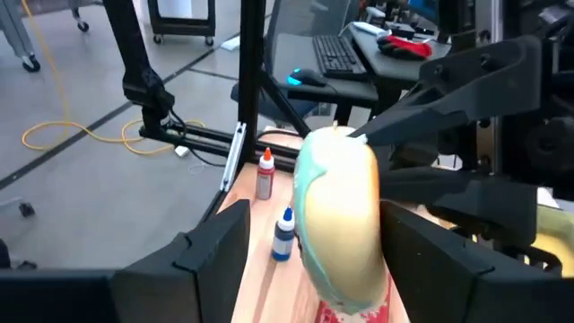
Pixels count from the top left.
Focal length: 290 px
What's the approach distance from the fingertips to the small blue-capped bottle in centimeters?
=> 30.0cm
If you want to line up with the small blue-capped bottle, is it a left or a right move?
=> Left
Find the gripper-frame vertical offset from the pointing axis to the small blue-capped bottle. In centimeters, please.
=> Down 22.3cm
